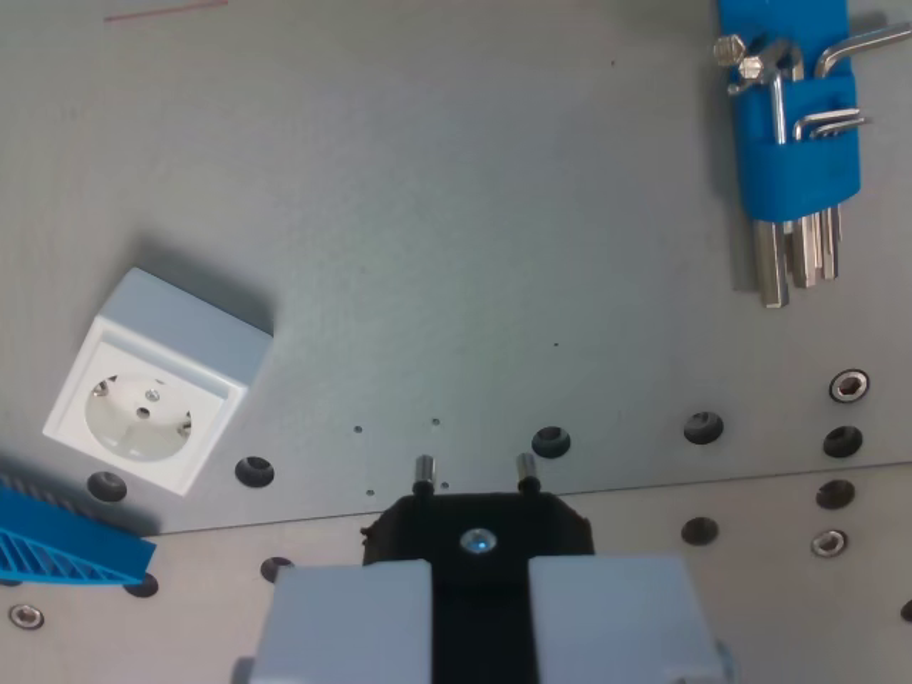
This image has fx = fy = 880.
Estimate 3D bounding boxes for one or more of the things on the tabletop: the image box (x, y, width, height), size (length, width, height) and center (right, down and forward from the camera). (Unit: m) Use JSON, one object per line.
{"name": "white power socket", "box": [43, 269, 229, 227], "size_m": [0.060, 0.060, 0.051], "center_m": [-0.117, 0.015, 0.357]}

